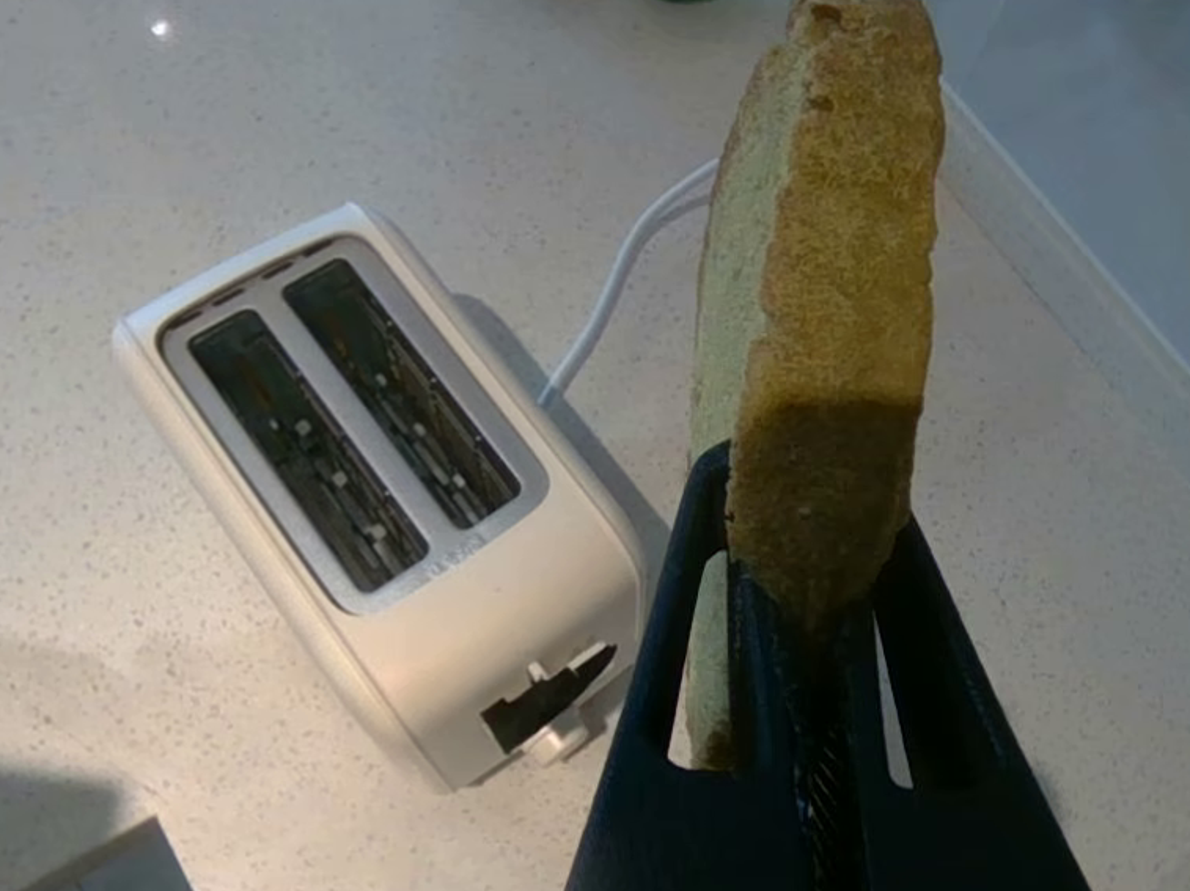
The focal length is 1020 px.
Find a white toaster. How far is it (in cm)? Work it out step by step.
Pixel: (415, 509)
Opposite edges: (268, 590), (535, 406)
Size in the image = √((535 − 268)² + (590 − 406)²) = 324 px
Physical size ≈ 12.1 cm
Depth = focal length × physical size ÷ size in the image = 1020 × 12.1 ÷ 324 = 38.1 cm
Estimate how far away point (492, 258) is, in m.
0.617
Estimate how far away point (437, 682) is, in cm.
36.4
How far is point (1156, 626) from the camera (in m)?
0.589
